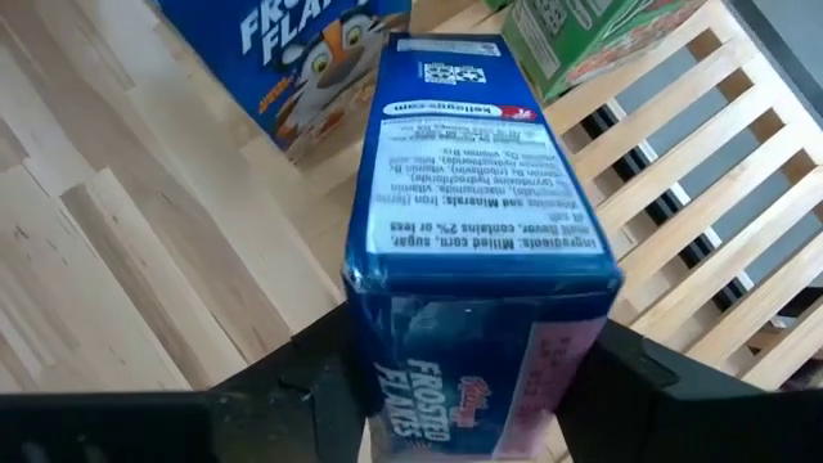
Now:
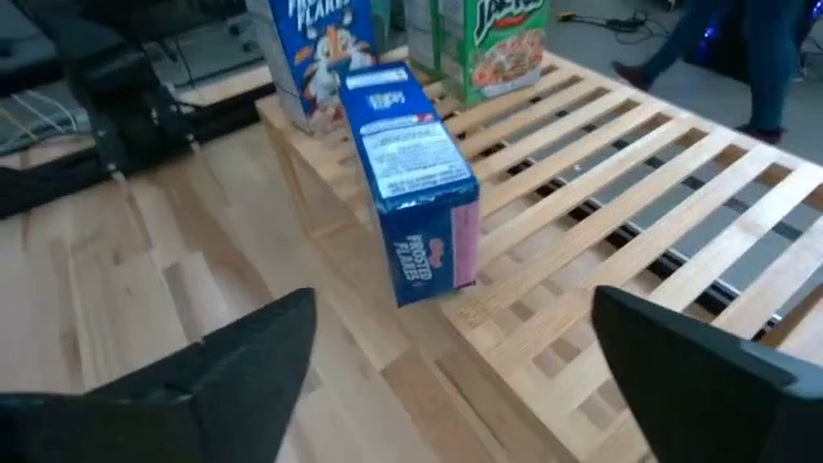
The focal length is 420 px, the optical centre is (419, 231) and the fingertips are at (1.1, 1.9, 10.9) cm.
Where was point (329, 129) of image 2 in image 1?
[317, 139]
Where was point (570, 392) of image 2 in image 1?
out of view
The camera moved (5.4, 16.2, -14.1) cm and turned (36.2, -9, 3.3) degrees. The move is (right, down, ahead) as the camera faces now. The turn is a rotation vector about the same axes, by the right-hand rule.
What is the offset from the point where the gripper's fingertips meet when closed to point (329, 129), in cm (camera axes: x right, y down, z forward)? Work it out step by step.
Same point in image 1: (317, 139)
Lens distortion: small
Without the rotation = (317, 139) rotated by (-36.2, 9, -3.3) degrees = (385, 421)
Shift in y = 421 − 129 = 292 px
Pixels from centre = 421 − 231 = 190 px
Depth = (focal length × move down − pixels from centre × move ahead) ÷ shift = (420 × 16.2 − 190 × (-14.1)) ÷ 292 = (6804 − (-2679)) ÷ 292 = 9483 ÷ 292 = 32.5 cm
Right of the camera = (x − centre x) × depth ÷ focal length = (329 − 419) × 32.5 ÷ 420 = -7.0 cm
Down from the camera = (y − centre y) × depth ÷ focal length = (129 − 231) × 32.5 ÷ 420 = -7.9 cm
From the fingertips = (right, down, depth) − fingertips = (-7.0, -7.9, 32.5) − (1.1, 1.9, 10.9) = (-8.1, -9.8, 21.6) cm
Between the fingers? no
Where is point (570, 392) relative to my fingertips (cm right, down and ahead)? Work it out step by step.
Same point in image 1: out of view, so can't triangulate
Estimated depth ≈ 17.7 cm
Right of the camera = (x − centre x) × depth ÷ focal length = (570 − 419) × 17.7 ÷ 420 = 6.4 cm
Down from the camera = (y − centre y) × depth ÷ focal length = (392 − 231) × 17.7 ÷ 420 = 6.8 cm
From the fingertips = (right, down, depth) − fingertips = (6.4, 6.8, 17.7) − (1.1, 1.9, 10.9) = (5.3, 4.9, 6.8) cm
Between the fingers? no
